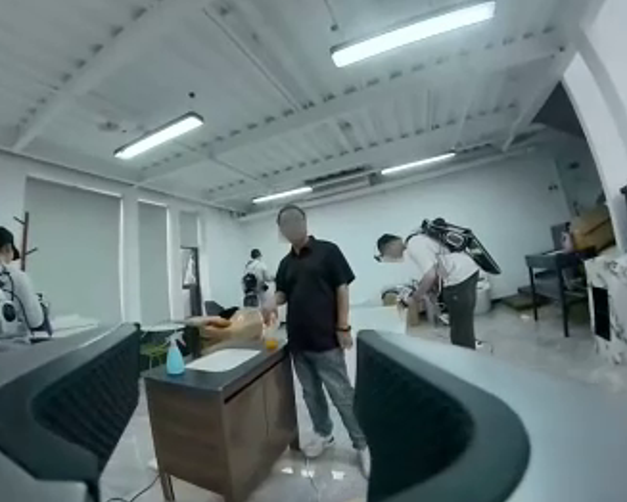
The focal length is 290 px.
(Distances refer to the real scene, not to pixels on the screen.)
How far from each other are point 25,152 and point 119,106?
124.3 centimetres

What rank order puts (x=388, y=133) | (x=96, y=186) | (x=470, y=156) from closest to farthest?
(x=96, y=186) < (x=388, y=133) < (x=470, y=156)

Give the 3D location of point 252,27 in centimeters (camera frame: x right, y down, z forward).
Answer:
(-35.7, -149.0, 153.9)

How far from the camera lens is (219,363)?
1470 mm

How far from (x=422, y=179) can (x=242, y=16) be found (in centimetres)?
415.6

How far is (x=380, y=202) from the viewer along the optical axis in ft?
16.950

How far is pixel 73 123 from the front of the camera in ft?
6.609

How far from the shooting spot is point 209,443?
1135 mm

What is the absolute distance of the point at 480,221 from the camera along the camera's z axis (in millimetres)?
4817

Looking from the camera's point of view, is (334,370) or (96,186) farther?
(96,186)

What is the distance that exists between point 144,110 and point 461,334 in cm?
346.5

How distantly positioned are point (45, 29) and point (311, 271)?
7.496 feet

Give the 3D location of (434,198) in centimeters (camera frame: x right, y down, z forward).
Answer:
(211.5, -84.6, 494.8)

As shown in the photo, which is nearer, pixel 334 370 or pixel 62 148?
pixel 334 370

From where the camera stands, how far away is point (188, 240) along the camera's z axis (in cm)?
482.9

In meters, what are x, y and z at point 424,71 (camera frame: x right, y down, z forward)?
(1.148, -1.644, 2.427)

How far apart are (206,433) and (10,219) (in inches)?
114.77

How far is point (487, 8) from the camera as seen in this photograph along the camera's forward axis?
1338 mm

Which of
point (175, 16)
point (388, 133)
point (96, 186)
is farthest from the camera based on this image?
point (388, 133)

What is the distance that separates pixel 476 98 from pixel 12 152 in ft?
17.648

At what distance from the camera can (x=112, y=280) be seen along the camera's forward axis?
11.009 ft

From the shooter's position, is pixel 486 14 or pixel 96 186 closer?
pixel 486 14

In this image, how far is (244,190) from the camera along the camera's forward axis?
184.35 inches
